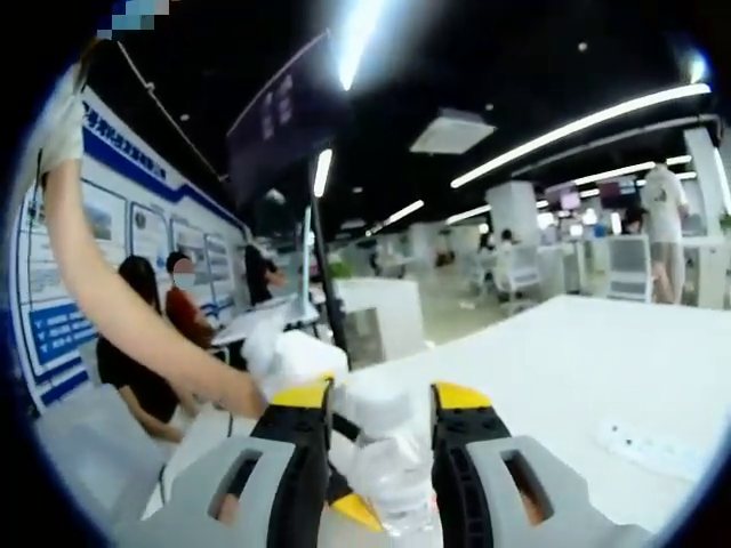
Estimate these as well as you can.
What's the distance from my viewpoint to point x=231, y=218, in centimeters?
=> 411.0 cm
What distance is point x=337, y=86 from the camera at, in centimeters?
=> 40.2 cm
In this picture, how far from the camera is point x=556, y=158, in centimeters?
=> 322.5 cm
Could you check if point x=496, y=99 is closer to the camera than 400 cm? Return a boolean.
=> true
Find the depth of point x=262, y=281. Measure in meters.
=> 2.173 m
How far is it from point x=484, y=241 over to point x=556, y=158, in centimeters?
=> 244.2 cm
